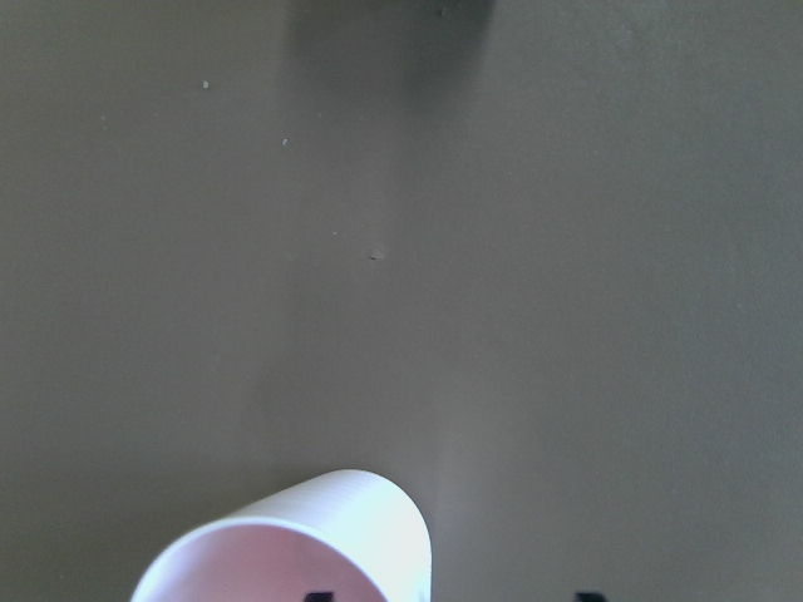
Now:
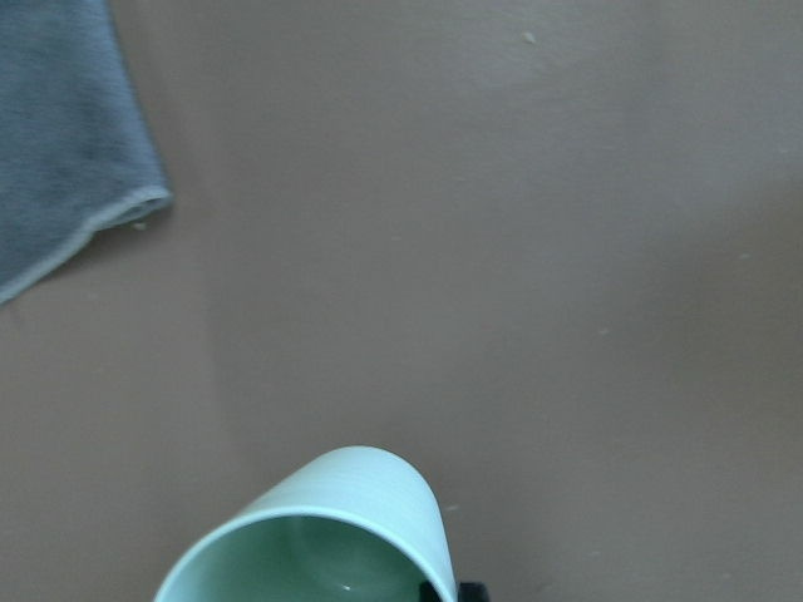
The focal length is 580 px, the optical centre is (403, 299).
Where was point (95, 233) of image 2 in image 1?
out of view
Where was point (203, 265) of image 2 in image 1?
out of view
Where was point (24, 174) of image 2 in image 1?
out of view
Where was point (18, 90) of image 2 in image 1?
out of view
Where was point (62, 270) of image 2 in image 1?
out of view
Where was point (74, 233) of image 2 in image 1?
out of view
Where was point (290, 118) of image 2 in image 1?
out of view
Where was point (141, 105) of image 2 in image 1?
out of view
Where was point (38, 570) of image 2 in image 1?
out of view
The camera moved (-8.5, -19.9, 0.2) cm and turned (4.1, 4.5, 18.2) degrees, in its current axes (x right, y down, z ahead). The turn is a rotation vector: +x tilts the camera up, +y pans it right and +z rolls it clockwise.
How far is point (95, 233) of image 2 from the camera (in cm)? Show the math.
In image 1: out of view, so can't triangulate
Estimated depth ≈ 25.2 cm
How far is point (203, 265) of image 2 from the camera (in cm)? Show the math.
In image 1: out of view, so can't triangulate
Estimated depth ≈ 24.5 cm
